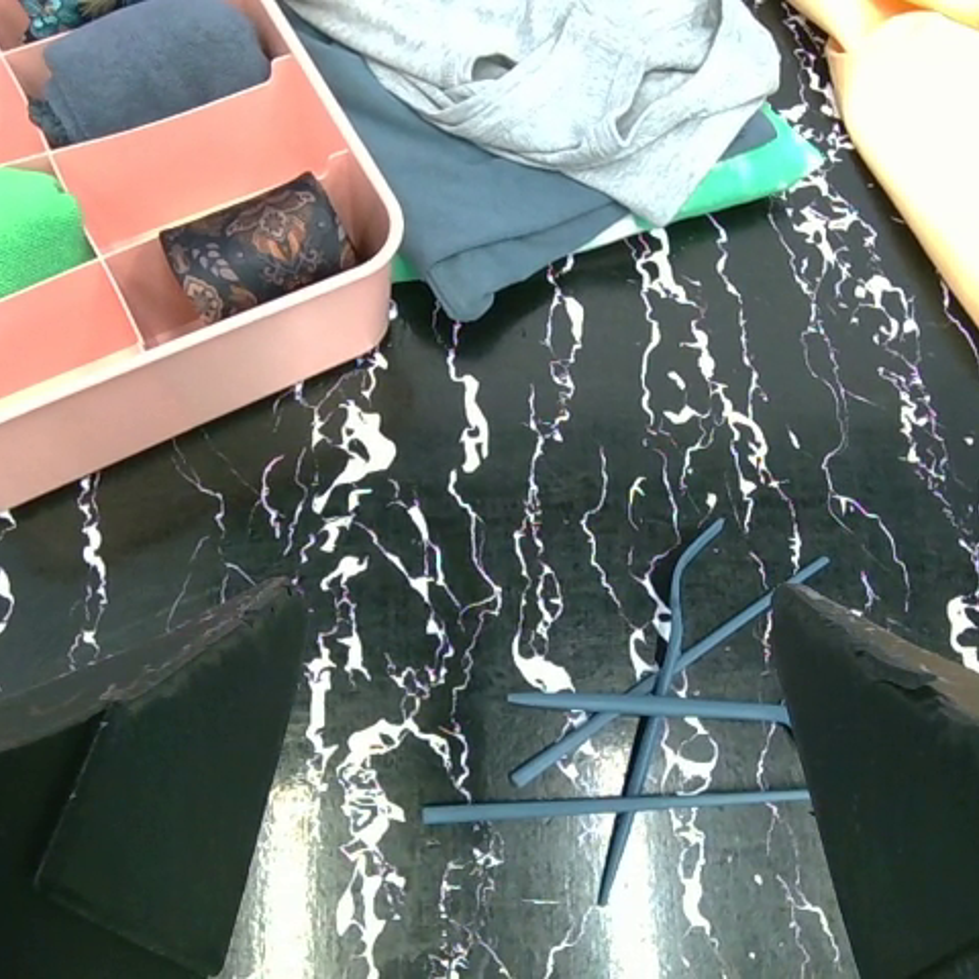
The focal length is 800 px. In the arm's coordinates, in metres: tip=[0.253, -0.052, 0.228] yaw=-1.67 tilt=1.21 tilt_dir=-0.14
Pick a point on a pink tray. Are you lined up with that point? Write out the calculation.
Pink tray: at (109, 378)
Going straight down, the gripper lands at: (483, 704)
Gap right in the picture ≈ -0.149 m
Gap up in the picture ≈ 0.107 m
Picture right, in the arm's axes = (cos(yaw), sin(yaw)) = (cos(-1.67), sin(-1.67)) = (-0.099, -0.995)
Picture up, in the arm's axes = (-sin(yaw), cos(yaw)) = (0.995, -0.099)
Move = gap right × picture right + gap up × picture up = -0.149 × (-0.099, -0.995) + 0.107 × (0.995, -0.099) = (0.121, 0.138) m
Goal = tip + move = (0.253, -0.052) + (0.121, 0.138) = (0.374, 0.086) m
Length of the move = √(0.121² + 0.138²) = 0.184 m
Lined up (within 0.02 m)? 0.184 ≥ 0.02, so no
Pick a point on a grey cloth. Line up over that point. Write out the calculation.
Grey cloth: at (621, 96)
Going straight down, the gripper lands at: (483, 704)
Gap right in the picture ≈ 0.055 m
Gap up in the picture ≈ 0.299 m
Picture right, in the arm's axes = (cos(yaw), sin(yaw)) = (cos(-1.67), sin(-1.67)) = (-0.099, -0.995)
Picture up, in the arm's axes = (-sin(yaw), cos(yaw)) = (0.995, -0.099)
Move = gap right × picture right + gap up × picture up = 0.055 × (-0.099, -0.995) + 0.299 × (0.995, -0.099) = (0.292, -0.084) m
Goal = tip + move = (0.253, -0.052) + (0.292, -0.084) = (0.545, -0.136) m
Length of the move = √(0.292² + (-0.084)²) = 0.304 m
Lined up to begin with (within 0.02 m)? 0.304 ≥ 0.02, so no
